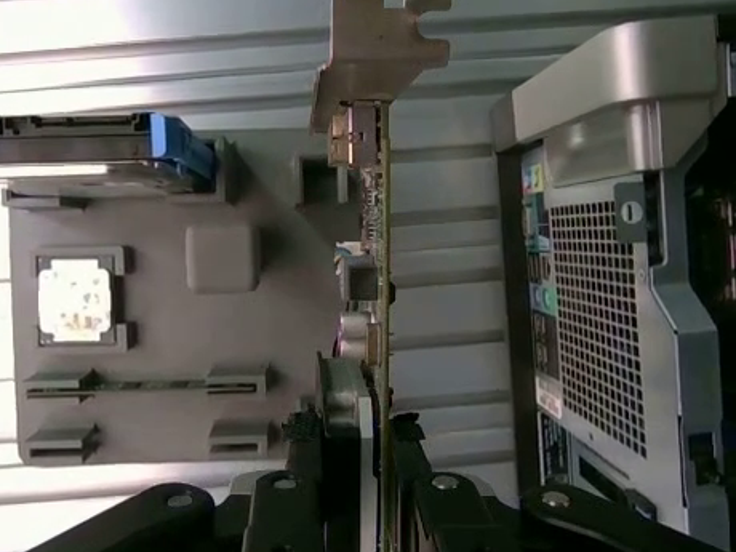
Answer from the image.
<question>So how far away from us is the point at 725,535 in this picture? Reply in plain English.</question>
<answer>Somewhere near 255 mm.</answer>
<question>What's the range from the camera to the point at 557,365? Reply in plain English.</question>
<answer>Approximately 365 mm.</answer>
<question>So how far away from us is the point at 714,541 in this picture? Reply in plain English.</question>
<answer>Estimated at 255 mm.</answer>
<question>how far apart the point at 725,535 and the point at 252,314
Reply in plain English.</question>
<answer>approx 263 mm</answer>
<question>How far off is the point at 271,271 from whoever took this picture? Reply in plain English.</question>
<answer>It's 394 mm away.</answer>
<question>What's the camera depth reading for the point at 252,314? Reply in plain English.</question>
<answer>Looks like 394 mm.</answer>
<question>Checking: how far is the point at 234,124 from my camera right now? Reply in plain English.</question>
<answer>Somewhere near 390 mm.</answer>
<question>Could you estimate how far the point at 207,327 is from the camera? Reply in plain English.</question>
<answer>392 mm or so.</answer>
